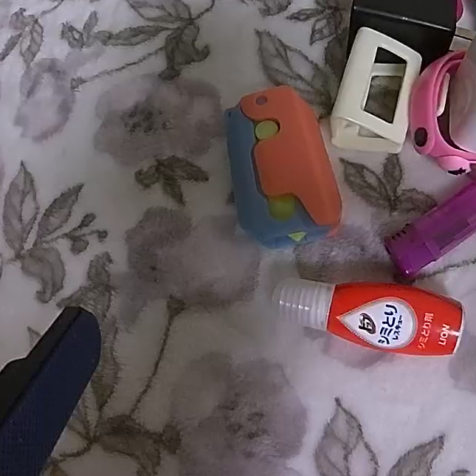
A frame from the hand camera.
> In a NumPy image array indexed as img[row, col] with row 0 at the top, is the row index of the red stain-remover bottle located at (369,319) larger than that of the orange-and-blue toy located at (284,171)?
yes
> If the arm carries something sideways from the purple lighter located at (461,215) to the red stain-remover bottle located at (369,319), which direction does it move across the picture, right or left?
left
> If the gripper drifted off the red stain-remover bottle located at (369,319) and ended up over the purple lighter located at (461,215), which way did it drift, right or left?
right
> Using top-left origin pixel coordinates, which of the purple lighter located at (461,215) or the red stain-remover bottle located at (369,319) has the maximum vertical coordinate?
the red stain-remover bottle
